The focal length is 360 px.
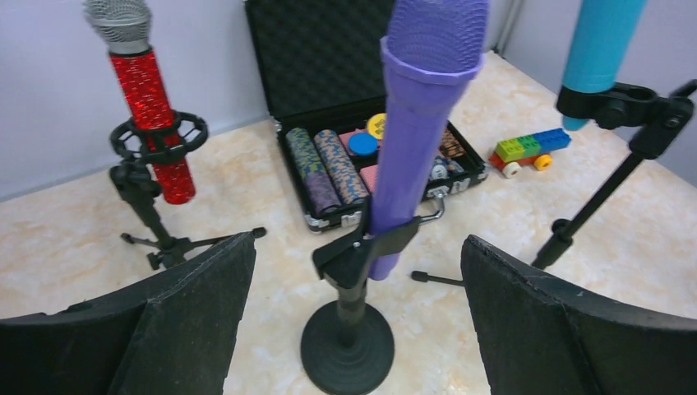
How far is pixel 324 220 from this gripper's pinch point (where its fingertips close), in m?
0.34

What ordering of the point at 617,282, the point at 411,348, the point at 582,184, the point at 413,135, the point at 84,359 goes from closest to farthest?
the point at 84,359 < the point at 413,135 < the point at 411,348 < the point at 617,282 < the point at 582,184

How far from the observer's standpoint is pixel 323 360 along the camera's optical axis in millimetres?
394

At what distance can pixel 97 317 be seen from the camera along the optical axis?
0.06 m

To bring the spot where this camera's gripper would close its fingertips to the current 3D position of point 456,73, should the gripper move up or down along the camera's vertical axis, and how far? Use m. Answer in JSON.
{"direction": "up", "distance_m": 0.074}

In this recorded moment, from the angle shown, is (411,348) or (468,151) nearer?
(411,348)

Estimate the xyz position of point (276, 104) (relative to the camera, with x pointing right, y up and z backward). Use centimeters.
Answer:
(-13.1, 15.7, -59.8)

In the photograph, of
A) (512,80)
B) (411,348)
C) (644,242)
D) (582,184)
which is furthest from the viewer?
(512,80)

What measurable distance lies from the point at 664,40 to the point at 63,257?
101.7 centimetres

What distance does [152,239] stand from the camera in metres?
0.50

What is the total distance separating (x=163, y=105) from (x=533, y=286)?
0.38 metres

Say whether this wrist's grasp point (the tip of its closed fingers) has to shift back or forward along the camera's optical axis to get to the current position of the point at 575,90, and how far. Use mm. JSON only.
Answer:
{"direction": "forward", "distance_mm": 86}

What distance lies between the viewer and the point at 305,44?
0.57m

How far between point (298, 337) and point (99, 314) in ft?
1.27

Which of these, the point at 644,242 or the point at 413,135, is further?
the point at 644,242

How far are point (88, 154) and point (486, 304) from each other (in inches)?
26.78

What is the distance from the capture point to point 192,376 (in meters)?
0.10

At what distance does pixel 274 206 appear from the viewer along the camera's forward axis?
1.789ft

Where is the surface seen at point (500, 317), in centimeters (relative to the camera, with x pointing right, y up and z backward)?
(4.4, -3.6, -10.7)

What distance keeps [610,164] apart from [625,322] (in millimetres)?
706

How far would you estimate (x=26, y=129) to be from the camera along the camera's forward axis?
51.4cm

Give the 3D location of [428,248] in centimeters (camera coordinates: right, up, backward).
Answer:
(10.6, -7.2, -50.8)

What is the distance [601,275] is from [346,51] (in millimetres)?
517

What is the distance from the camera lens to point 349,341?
39.3cm

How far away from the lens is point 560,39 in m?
0.78

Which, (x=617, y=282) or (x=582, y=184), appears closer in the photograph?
(x=617, y=282)

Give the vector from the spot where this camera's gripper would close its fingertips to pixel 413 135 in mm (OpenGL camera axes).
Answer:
(32, 53, -44)
